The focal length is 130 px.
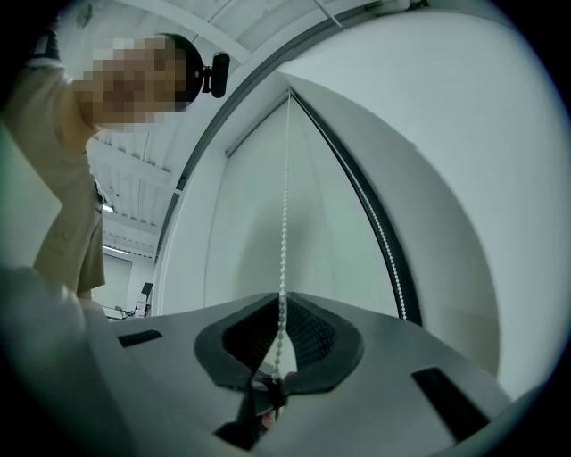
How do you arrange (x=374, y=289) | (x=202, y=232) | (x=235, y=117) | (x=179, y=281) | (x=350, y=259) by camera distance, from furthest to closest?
(x=235, y=117)
(x=202, y=232)
(x=179, y=281)
(x=350, y=259)
(x=374, y=289)

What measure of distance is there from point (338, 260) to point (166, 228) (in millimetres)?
3411

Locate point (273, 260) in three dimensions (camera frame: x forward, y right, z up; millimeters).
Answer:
(370, -29, -91)

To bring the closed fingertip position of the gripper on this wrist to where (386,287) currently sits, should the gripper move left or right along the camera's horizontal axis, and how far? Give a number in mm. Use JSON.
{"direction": "right", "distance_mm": 179}

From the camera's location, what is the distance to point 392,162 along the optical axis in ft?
0.767

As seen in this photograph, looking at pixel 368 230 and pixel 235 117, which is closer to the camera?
pixel 368 230

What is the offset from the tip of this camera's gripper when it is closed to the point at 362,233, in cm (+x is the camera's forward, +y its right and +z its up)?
(13.4, 16.0, 4.2)

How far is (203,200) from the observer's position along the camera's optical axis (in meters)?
0.779

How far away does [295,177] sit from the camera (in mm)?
421

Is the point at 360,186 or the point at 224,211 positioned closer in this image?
the point at 360,186

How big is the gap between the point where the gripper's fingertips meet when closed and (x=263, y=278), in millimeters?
283

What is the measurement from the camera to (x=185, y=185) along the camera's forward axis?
5.305 feet

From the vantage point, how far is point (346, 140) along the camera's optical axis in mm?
337

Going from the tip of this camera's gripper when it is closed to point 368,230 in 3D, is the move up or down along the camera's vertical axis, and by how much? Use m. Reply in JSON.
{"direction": "up", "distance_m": 0.047}

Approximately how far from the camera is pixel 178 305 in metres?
0.461

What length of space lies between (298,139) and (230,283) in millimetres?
626

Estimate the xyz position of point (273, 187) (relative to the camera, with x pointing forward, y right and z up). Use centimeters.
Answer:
(48.6, -3.9, 14.8)

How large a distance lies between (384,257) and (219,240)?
679 millimetres

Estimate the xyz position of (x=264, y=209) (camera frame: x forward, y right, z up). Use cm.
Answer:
(47.8, -7.0, 6.6)

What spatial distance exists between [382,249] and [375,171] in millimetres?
176

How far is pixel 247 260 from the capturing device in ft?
1.461

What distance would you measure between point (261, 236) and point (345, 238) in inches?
10.46

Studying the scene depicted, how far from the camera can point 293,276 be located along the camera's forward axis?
0.307m

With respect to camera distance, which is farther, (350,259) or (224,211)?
(224,211)

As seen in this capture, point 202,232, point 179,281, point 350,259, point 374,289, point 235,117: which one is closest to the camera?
point 374,289

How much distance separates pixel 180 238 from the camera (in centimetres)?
58.7

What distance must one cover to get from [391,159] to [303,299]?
340 mm
